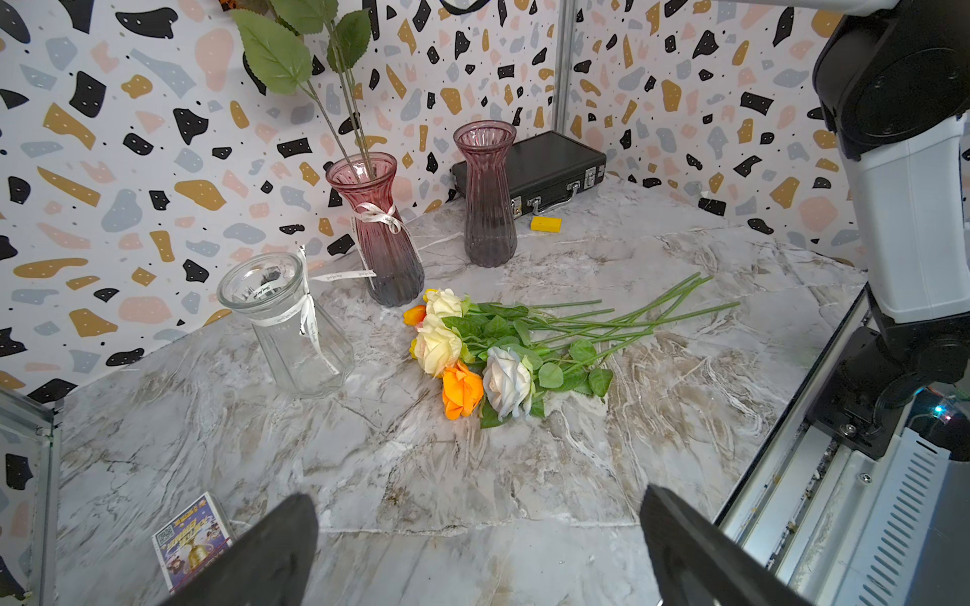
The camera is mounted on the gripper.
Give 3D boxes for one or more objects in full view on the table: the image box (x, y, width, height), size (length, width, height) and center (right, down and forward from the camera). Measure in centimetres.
white rose: [483, 347, 48, 71], [5.7, 5.1, 8.1], [2.8, 10.5, 42.4] cm
orange rose: [443, 360, 41, 61], [5.4, 5.2, 5.1], [-3.3, 11.4, 44.0] cm
white rose: [413, 314, 49, 62], [5.8, 5.0, 8.5], [-6.5, 7.2, 46.0] cm

